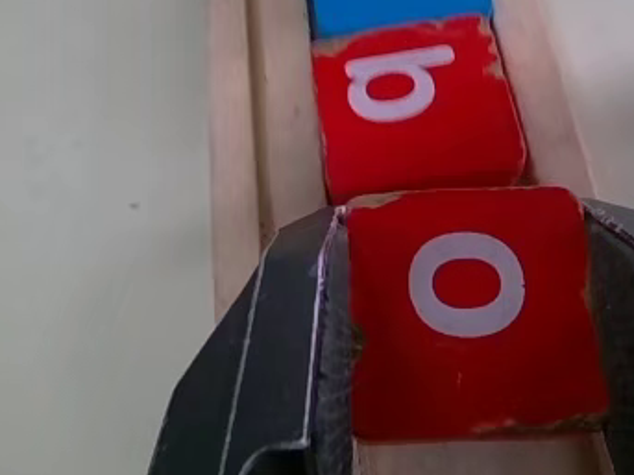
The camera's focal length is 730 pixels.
(1) the surface at (228, 276) vs the surface at (590, 407), which is further away
A: the surface at (228, 276) B: the surface at (590, 407)
Solution: A
(2) How far is the surface at (431, 254) from where the picture was taken?
A: 1.8 centimetres B: 3.1 centimetres C: 5.3 centimetres D: 9.2 centimetres
Solution: D
(3) How far is the surface at (390, 450) from me, looking through this camera?
A: 9.9 centimetres B: 21.6 centimetres
Solution: A
